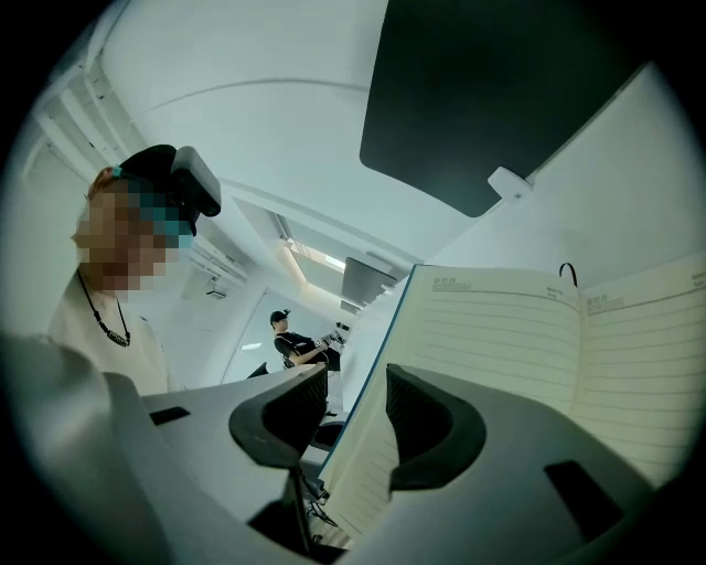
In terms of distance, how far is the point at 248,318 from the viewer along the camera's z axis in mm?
2485

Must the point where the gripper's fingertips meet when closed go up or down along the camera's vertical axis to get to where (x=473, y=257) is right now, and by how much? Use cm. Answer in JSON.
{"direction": "up", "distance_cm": 10.1}

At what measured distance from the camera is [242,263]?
2.588 meters

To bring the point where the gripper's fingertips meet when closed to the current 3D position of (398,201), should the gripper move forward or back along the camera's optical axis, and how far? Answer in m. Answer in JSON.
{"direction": "forward", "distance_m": 0.261}

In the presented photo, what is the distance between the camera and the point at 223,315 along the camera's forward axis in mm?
2451

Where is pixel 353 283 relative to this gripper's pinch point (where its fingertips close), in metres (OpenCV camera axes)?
(-0.008, -0.050, 0.844)

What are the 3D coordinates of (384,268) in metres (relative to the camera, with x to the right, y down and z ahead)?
(0.126, -0.062, 0.733)

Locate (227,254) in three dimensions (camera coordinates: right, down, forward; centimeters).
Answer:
(-203.4, -44.9, 224.1)

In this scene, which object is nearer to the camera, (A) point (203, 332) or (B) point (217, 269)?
(B) point (217, 269)

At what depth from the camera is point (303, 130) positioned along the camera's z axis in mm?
276

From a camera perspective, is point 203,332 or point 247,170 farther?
point 203,332

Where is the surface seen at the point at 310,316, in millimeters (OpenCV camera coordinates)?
(-733, 540, 2594)

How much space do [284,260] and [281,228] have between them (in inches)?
18.41

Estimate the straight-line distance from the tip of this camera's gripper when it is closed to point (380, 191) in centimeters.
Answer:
37.9

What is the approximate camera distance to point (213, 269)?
1.830 m

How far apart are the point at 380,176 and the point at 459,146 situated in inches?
7.31

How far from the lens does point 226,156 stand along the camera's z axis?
0.415 metres

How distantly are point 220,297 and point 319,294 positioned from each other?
1806 millimetres

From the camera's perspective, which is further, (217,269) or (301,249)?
(217,269)

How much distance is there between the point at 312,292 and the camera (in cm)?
261.5

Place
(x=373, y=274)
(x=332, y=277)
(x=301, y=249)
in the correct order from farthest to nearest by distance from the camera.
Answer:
(x=332, y=277) → (x=301, y=249) → (x=373, y=274)

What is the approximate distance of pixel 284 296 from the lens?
2606 mm

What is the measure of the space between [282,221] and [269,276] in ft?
5.637

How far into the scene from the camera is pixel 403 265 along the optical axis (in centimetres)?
63.4

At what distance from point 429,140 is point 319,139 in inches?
9.37

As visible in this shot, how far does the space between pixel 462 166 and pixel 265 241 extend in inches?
54.93

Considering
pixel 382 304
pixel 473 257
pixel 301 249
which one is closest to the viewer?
pixel 473 257
